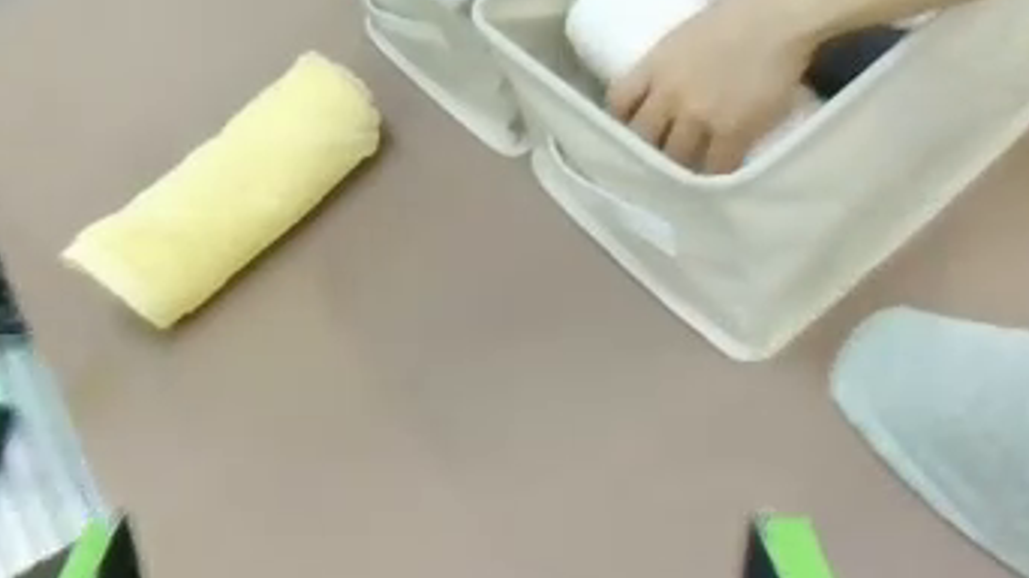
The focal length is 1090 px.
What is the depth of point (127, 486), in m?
0.675
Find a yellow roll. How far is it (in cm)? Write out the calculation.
Pixel: (188, 236)
Opposite edges: (114, 290), (366, 89)
Span in pixels = √((366 − 114)² + (290 − 89)²) = 322 px
Actual span ≈ 21.5 cm
Distance = focal length × actual span ÷ span in pixels = 1090 × 21.5 ÷ 322 = 72.8 cm
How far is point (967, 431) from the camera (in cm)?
42.5
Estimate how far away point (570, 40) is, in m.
0.657
